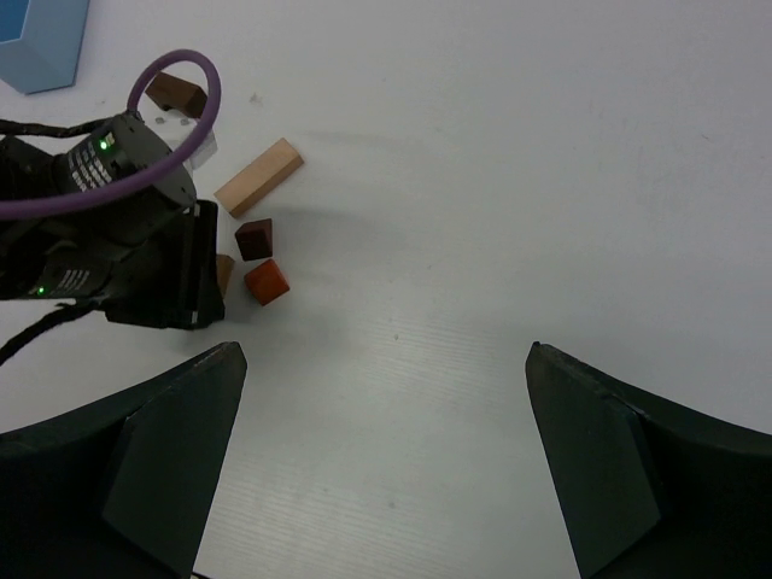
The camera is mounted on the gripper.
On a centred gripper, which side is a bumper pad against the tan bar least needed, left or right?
right
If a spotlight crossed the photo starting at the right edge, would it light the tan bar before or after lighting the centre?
after
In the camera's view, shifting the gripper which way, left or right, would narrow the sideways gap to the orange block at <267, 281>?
left
